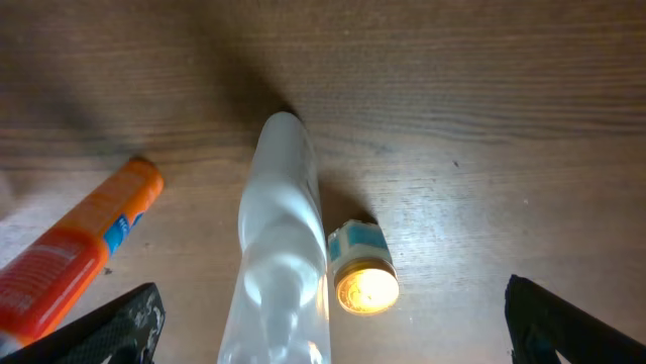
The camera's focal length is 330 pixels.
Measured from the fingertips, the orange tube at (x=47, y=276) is 11 cm away.
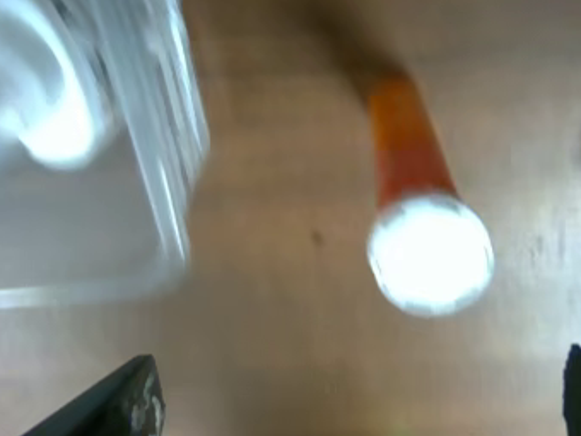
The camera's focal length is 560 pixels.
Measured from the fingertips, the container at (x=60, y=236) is 28 cm away.
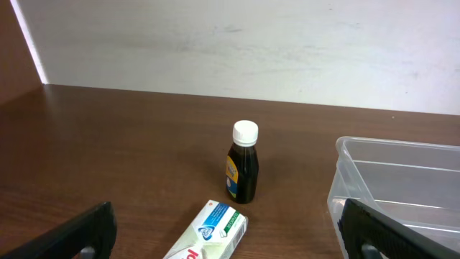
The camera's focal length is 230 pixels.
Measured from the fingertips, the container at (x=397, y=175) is 30 cm away.
